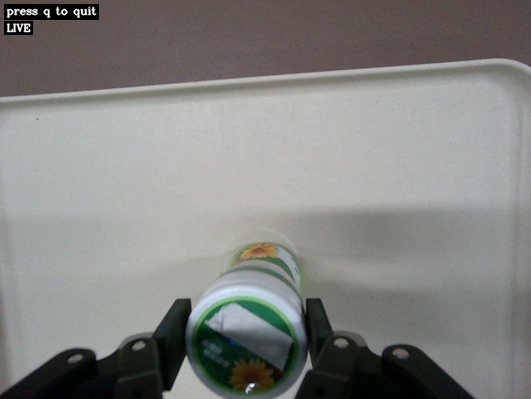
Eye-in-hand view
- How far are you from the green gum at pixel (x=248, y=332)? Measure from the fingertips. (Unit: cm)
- approx. 2.2 cm
